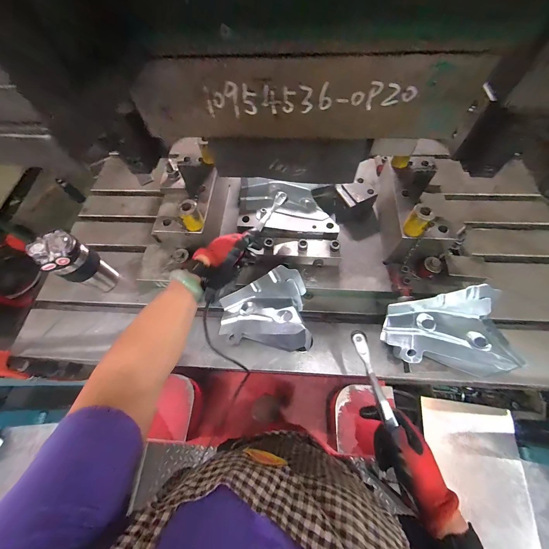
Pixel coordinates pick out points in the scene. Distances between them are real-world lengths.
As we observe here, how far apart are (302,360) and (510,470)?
609mm

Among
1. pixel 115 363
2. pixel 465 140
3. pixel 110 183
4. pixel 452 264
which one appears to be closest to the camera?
pixel 115 363

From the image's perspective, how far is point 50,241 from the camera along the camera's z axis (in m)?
0.494

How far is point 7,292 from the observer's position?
1668 mm

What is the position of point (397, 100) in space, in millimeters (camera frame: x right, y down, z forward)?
(128, -182, 258)

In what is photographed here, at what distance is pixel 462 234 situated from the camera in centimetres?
55.0

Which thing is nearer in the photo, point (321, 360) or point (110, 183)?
point (321, 360)

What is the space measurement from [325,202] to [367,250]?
0.183 meters

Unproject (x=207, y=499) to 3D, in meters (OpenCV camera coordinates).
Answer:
(-0.055, 0.184, 0.202)

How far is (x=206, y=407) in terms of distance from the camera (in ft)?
1.852

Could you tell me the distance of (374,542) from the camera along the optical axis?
0.654ft

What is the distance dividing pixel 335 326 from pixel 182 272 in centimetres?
36.2

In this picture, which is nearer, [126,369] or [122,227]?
[126,369]

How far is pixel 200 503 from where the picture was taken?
0.655 ft

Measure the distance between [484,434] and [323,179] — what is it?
0.790 m

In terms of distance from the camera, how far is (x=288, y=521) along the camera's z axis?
200 mm

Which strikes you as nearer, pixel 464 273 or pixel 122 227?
pixel 464 273

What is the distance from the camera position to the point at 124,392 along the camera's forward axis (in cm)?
28.7

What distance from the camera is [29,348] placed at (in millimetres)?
588

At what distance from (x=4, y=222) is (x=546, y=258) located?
9.185 feet

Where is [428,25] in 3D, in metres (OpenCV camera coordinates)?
(0.131, -0.212, 0.210)

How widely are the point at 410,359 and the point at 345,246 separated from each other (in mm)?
285

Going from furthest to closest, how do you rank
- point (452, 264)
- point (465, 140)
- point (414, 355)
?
point (452, 264) → point (414, 355) → point (465, 140)
